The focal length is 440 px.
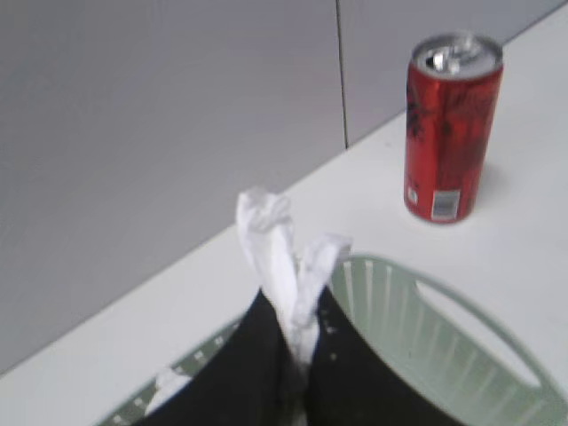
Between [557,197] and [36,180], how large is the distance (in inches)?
14.20

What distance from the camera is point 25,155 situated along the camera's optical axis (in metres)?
0.251

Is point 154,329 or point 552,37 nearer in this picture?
point 154,329

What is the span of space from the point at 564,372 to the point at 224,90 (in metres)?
0.273

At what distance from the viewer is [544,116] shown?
38.9 cm

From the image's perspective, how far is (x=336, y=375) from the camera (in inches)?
2.96

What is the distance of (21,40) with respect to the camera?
217 millimetres

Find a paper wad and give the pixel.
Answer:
[282, 257]

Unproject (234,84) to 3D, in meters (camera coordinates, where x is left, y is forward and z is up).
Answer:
(0.035, 0.309, 0.080)

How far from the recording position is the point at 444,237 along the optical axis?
0.323 m

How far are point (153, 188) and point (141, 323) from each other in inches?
3.75

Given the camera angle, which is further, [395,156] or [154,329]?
[395,156]

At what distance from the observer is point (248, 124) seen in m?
0.338

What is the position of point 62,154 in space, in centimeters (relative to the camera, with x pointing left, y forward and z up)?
(13.3, 26.4, 2.6)

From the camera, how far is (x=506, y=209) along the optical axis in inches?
13.02

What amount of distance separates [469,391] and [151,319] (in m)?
0.204

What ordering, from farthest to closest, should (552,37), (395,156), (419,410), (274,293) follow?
1. (552,37)
2. (395,156)
3. (274,293)
4. (419,410)

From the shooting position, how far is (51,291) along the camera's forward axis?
0.314m
